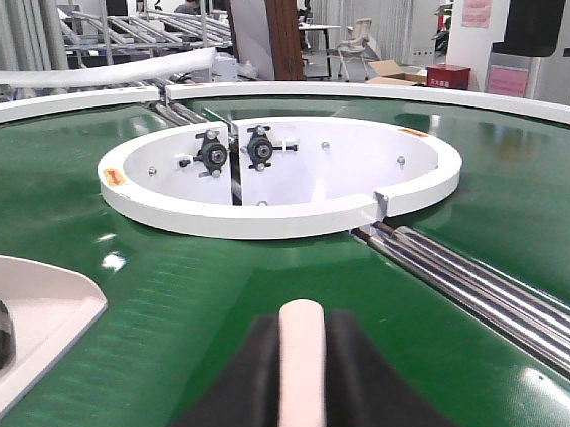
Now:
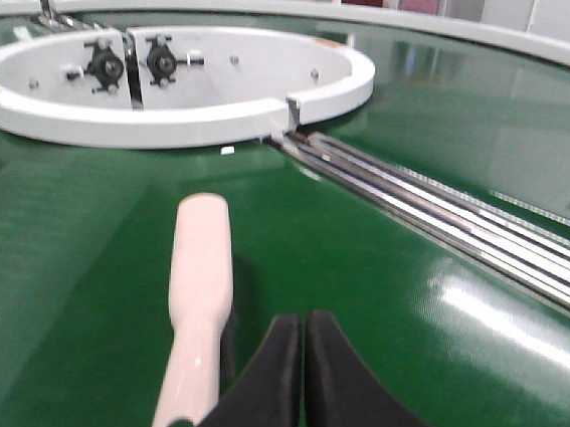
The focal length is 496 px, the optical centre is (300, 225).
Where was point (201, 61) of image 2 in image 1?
[295, 147]
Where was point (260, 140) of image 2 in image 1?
[349, 231]
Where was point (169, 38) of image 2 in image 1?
[268, 127]
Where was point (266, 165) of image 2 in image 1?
[354, 257]
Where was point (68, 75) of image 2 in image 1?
[181, 162]
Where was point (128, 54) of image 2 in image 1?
[231, 141]
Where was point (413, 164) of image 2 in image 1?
[500, 262]
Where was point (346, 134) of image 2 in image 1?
[431, 226]
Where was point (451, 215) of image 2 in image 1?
[539, 322]
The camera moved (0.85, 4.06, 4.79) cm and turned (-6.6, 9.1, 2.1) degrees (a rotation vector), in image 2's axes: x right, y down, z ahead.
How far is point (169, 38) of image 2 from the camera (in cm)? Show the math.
In image 1: (268, 127)
Lens distortion: small
Without the rotation = (268, 127) rotated by (6.6, -9.1, -2.1) degrees = (180, 65)
Parallax in y = 65 - 38 = 27 px
Pixels from centre = 65 - 225 = -160 px
Depth = (focal length * move down - pixels from centre * move ahead) / parallax = (496 * 4.06 - (-160) * 4.79) / 27 = (2013.76 - (-766.4)) / 27 = 2780.16 / 27 = 103.0 cm
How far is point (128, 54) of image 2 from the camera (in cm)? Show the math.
In image 1: (231, 141)
Lens distortion: small
Without the rotation = (231, 141) rotated by (6.6, -9.1, -2.1) degrees = (141, 81)
Parallax in y = 81 - 54 = 27 px
Pixels from centre = 81 - 225 = -144 px
Depth = (focal length * move down - pixels from centre * move ahead) / parallax = (496 * 4.06 - (-144) * 4.79) / 27 = (2013.76 - (-689.76)) / 27 = 2703.52 / 27 = 100.1 cm
